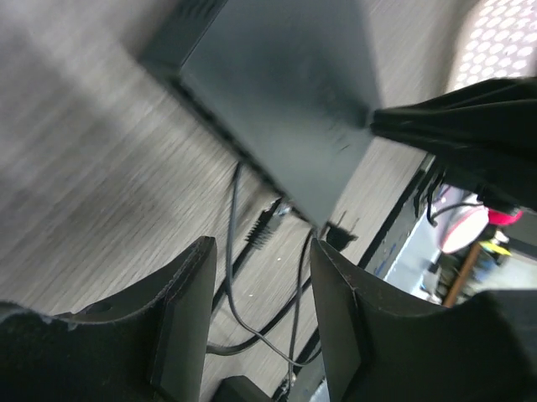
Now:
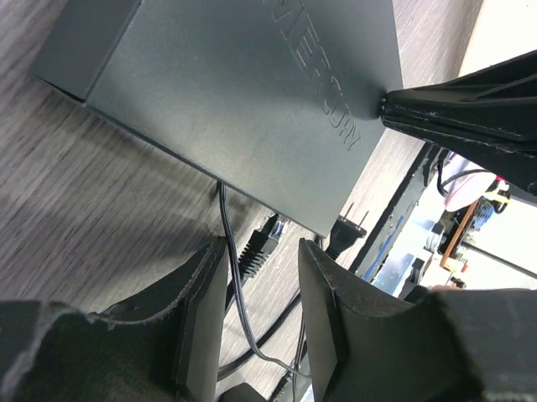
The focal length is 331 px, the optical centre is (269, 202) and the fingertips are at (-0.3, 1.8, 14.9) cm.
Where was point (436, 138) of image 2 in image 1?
[412, 141]
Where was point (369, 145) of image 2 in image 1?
[358, 150]
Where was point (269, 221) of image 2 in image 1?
[275, 204]
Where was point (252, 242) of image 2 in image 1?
[260, 219]
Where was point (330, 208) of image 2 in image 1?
[324, 197]
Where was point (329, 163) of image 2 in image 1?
[324, 158]
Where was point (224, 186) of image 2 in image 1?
[241, 169]
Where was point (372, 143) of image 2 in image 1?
[361, 152]
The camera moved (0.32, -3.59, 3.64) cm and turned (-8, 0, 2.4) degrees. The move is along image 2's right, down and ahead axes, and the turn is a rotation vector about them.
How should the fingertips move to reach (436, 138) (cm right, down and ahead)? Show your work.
Match in image 1: (412, 141)
Lens distortion: small
Without the rotation = (412, 141) rotated by (8, 0, -2.4) degrees = (414, 85)
Disparity in y = 85 - 138 = -53 px
Pixels from centre = 85 - 202 = -117 px
Depth = (focal length * move down - pixels from centre * move ahead) / disparity = (331 * (-3.59) - (-117) * 3.64) / (-53) = (-1188.29 - (-425.88)) / (-53) = -762.41 / (-53) = 14.4 cm
Right of the camera = (x - centre x) * depth / focal length = (436 - 269) * 14.4 / 331 = 7.3 cm
Down from the camera = (y - centre y) * depth / focal length = (138 - 202) * 14.4 / 331 = -2.8 cm
From the fingertips = (right, down, depth) - fingertips = (7.3, -2.8, 14.4) - (-0.3, 1.8, 14.9) = (7.6, -4.6, -0.5) cm
Between the fingers? no
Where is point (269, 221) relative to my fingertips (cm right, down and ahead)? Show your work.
Match in image 1: (275, 204)
Lens distortion: small
Without the rotation = (275, 204) rotated by (8, 0, -2.4) degrees = (274, 157)
Disparity in y = 157 - 221 = -64 px
Pixels from centre = 157 - 202 = -45 px
Depth = (focal length * move down - pixels from centre * move ahead) / disparity = (331 * (-3.59) - (-45) * 3.64) / (-64) = (-1188.29 - (-163.8)) / (-64) = -1024.49 / (-64) = 16.0 cm
Right of the camera = (x - centre x) * depth / focal length = (269 - 269) * 16.0 / 331 = 0.0 cm
Down from the camera = (y - centre y) * depth / focal length = (221 - 202) * 16.0 / 331 = 0.9 cm
From the fingertips = (right, down, depth) - fingertips = (0.0, 0.9, 16.0) - (-0.3, 1.8, 14.9) = (0.3, -0.9, 1.1) cm
Between the fingers? maybe
